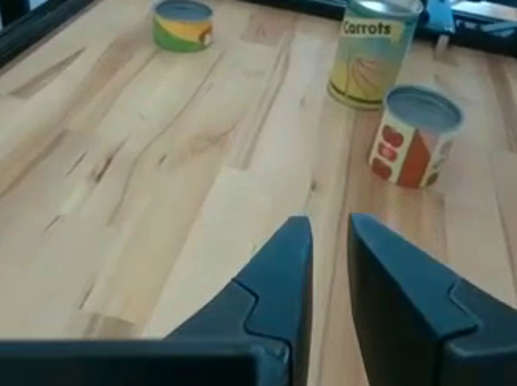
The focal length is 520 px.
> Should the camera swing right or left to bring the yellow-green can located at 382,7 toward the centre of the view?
Right.
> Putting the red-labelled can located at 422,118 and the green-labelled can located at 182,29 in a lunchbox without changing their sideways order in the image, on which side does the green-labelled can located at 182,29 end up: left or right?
Left.
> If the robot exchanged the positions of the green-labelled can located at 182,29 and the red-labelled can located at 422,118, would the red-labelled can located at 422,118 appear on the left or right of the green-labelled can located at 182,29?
Left.
